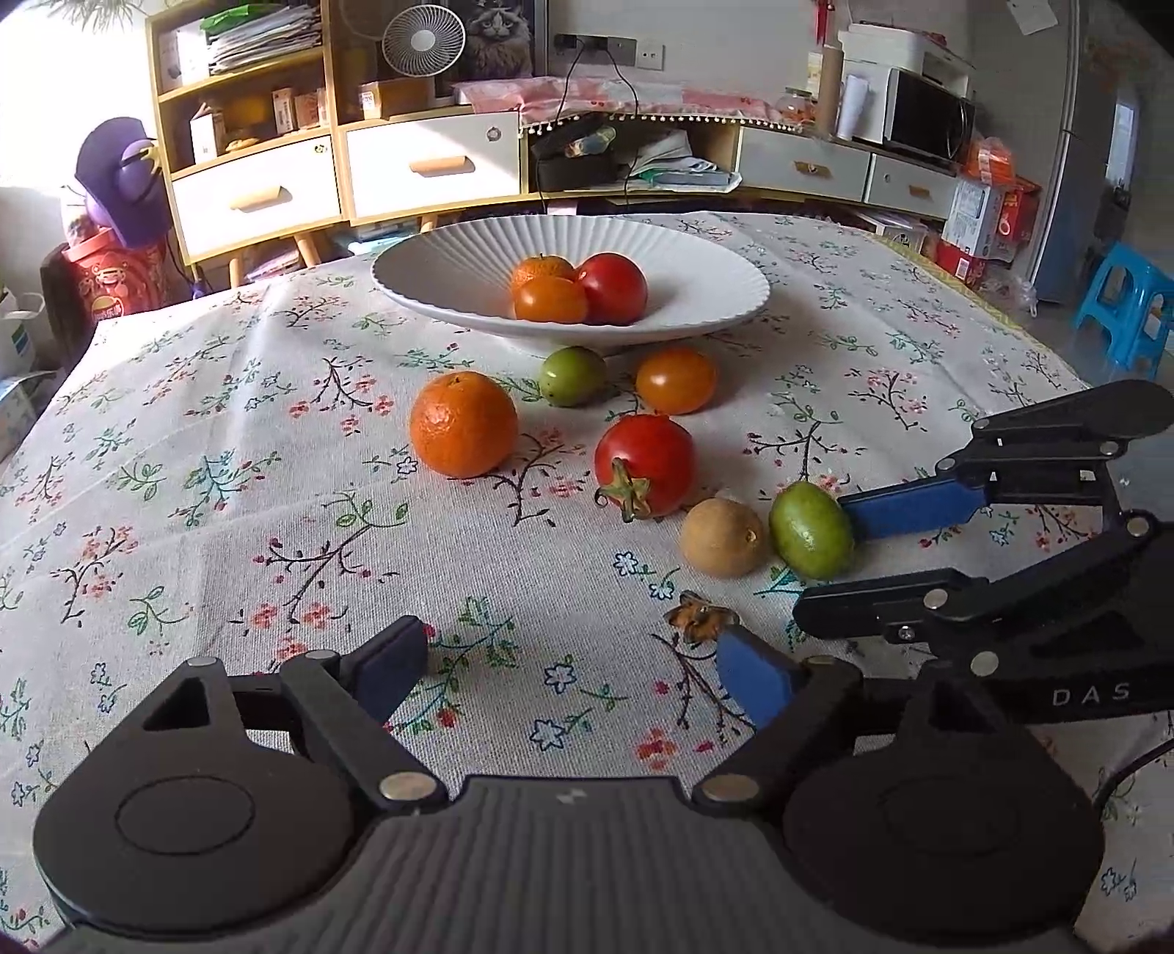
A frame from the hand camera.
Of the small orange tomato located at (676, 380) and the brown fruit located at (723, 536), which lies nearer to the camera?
The brown fruit
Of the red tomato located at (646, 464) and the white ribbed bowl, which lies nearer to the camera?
The red tomato
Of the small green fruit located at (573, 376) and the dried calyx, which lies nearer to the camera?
The dried calyx
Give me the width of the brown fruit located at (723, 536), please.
27 mm
